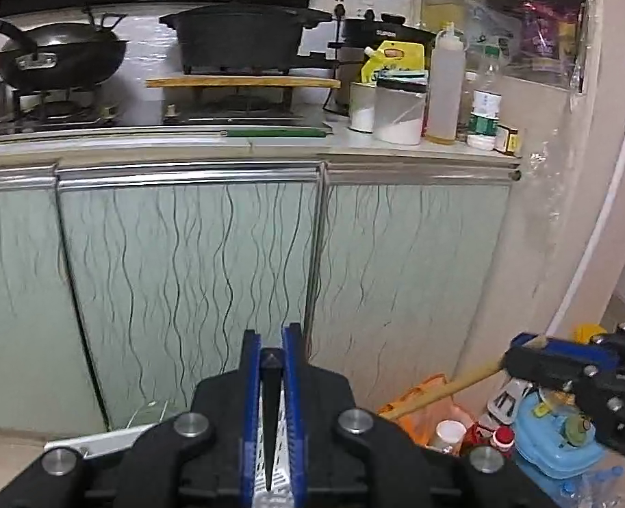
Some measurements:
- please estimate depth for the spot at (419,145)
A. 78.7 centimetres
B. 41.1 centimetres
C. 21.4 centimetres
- A
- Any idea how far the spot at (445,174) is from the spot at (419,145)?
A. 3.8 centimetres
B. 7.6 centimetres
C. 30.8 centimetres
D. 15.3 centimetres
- B
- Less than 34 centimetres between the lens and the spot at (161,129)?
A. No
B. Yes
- A
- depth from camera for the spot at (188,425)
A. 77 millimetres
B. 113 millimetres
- A
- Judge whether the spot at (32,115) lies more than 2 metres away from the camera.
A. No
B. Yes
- A
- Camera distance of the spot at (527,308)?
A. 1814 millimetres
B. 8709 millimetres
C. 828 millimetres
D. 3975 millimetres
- C
